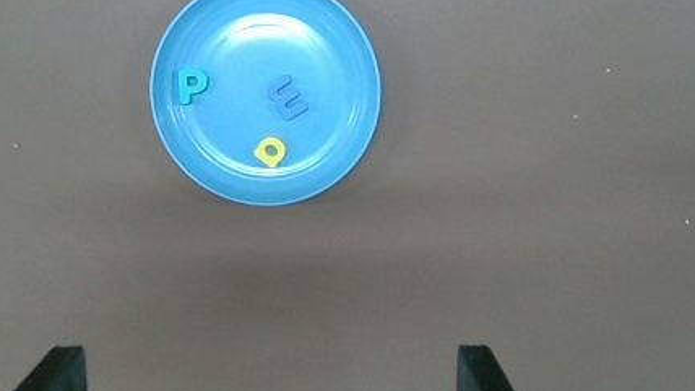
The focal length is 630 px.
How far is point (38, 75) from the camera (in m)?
0.558
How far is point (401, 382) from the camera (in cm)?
59.7
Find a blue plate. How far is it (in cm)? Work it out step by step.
Location: (267, 75)
Endpoints: (184, 8), (347, 171)
Span in pixels = sqrt((347 - 184)^2 + (171 - 8)^2) = 231 px
Physical span ≈ 19.7 cm
Depth = focal length * physical span / span in pixels = 630 * 19.7 / 231 = 53.7 cm
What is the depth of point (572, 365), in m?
0.598
